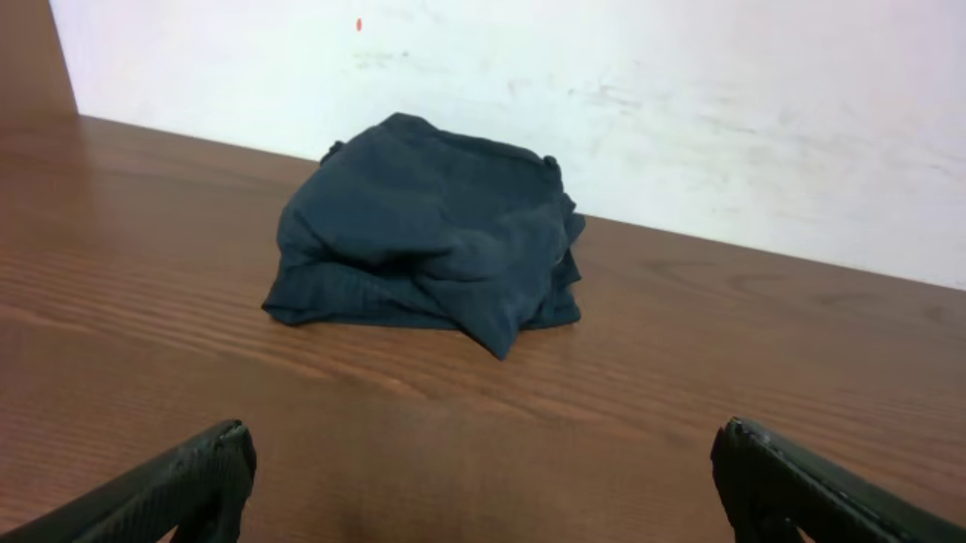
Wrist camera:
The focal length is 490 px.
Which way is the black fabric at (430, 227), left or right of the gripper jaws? left
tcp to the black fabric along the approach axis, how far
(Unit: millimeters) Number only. 254
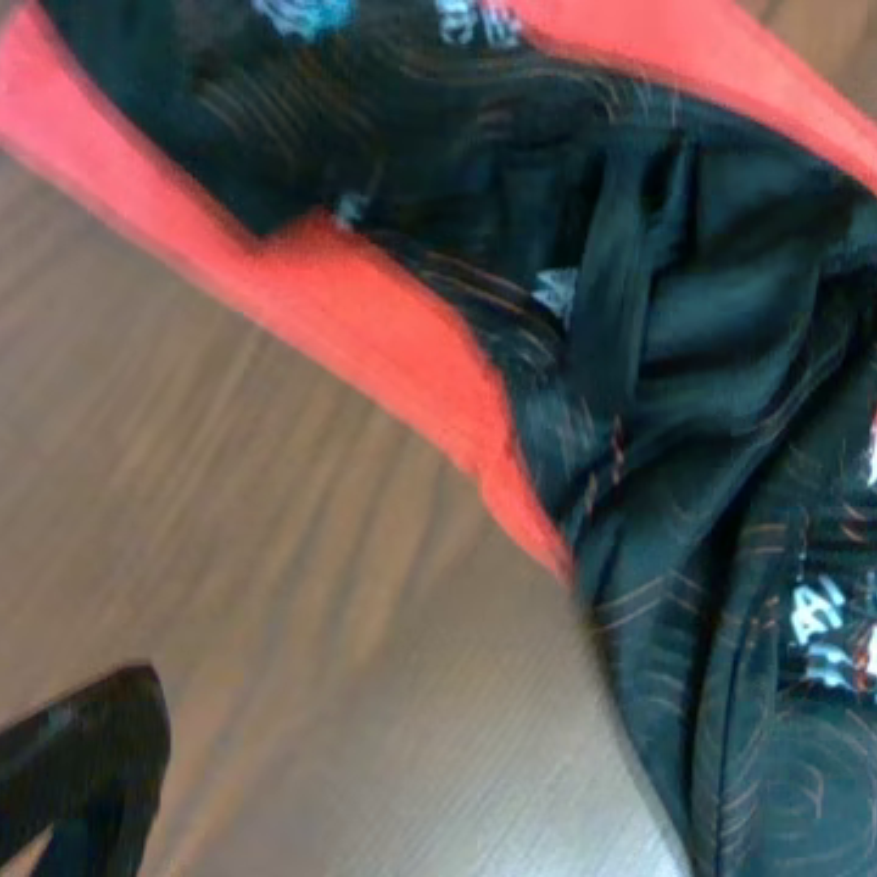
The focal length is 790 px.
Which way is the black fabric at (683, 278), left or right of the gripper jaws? right
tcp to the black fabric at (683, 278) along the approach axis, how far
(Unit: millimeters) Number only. 224
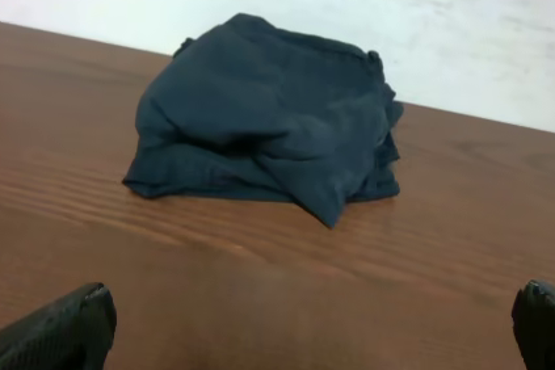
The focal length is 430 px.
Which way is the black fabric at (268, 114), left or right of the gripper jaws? left
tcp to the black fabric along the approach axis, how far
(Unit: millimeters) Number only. 252
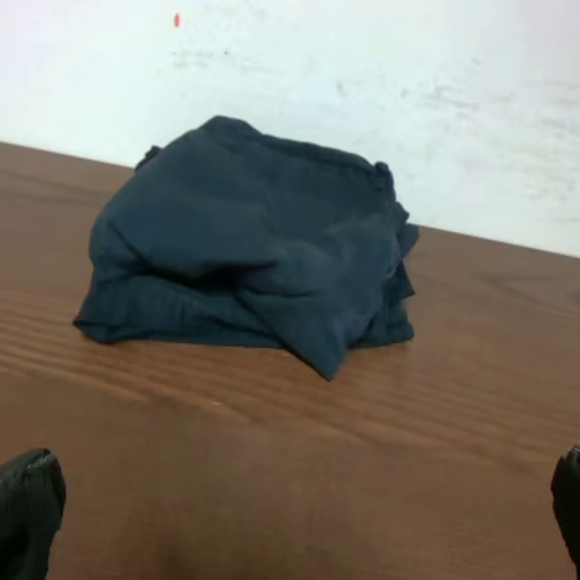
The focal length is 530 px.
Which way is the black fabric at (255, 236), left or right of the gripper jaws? left
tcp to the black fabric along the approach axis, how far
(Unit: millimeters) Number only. 256
